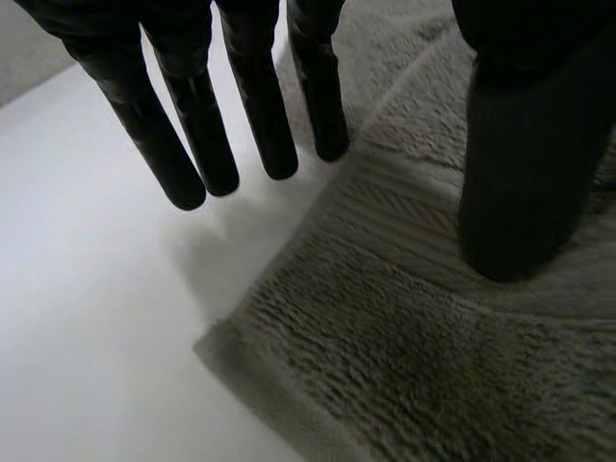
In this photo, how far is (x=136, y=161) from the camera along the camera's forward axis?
39.9cm

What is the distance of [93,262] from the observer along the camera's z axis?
336mm

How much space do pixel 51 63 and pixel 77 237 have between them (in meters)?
0.367

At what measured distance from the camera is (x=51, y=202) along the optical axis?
0.397 metres

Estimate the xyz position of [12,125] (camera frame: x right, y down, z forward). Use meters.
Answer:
(-0.401, -0.147, 0.508)

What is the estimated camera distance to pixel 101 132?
0.447m

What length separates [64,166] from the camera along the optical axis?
0.429m

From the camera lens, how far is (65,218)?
37.8 centimetres

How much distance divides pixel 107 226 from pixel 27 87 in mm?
368

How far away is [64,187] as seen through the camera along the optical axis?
1.336 ft

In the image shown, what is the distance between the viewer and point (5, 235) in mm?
382

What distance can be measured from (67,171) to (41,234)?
0.086m

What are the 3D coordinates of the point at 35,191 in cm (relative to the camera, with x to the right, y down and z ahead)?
(-30.4, -4.8, 41.5)

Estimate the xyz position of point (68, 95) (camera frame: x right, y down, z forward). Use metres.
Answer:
(-0.333, -0.192, 0.520)

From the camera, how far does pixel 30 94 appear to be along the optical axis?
1.806 feet
